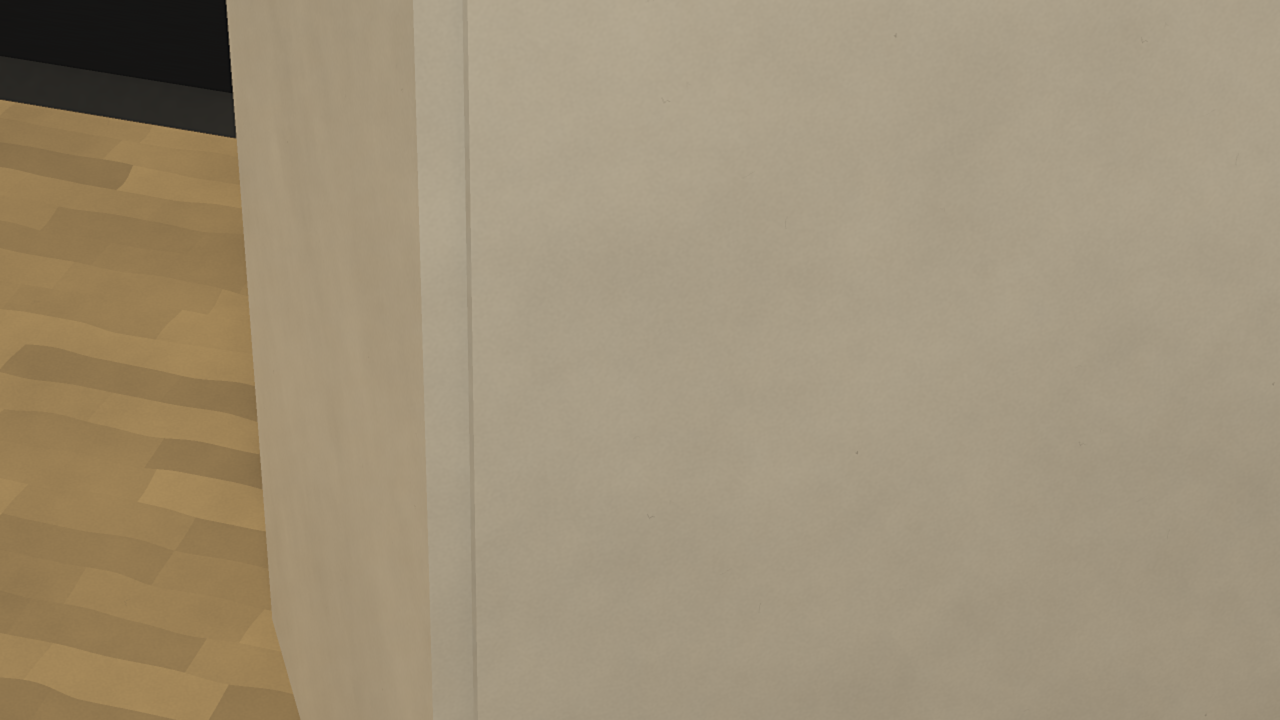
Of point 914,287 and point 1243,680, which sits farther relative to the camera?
point 1243,680

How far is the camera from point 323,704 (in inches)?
26.24

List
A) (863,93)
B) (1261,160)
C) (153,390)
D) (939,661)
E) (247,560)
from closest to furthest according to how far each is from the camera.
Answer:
1. (863,93)
2. (1261,160)
3. (939,661)
4. (247,560)
5. (153,390)

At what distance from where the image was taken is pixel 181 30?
2.836 meters

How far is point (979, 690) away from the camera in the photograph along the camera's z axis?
52.9cm

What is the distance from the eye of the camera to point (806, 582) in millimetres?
497

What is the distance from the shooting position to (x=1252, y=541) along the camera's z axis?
0.528 metres

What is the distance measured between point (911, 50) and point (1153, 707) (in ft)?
0.599

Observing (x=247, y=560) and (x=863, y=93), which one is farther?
(x=247, y=560)

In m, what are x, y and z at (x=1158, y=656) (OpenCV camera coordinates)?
(0.110, 0.063, 0.540)

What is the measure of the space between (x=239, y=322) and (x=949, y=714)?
16.72 inches

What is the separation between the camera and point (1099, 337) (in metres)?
0.484

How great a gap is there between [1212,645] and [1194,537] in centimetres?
3.3

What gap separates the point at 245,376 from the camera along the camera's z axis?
865 millimetres

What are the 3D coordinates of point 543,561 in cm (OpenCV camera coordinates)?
(-1.8, 3.8, 47.4)

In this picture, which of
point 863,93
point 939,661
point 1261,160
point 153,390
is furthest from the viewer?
point 153,390

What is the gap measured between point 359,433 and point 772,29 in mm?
152

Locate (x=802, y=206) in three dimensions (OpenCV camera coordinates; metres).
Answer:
(0.029, -0.027, 0.446)

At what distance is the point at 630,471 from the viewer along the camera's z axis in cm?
46.8

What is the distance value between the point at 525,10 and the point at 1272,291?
0.552ft

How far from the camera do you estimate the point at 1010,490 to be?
19.67 inches

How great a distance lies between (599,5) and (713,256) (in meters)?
0.056
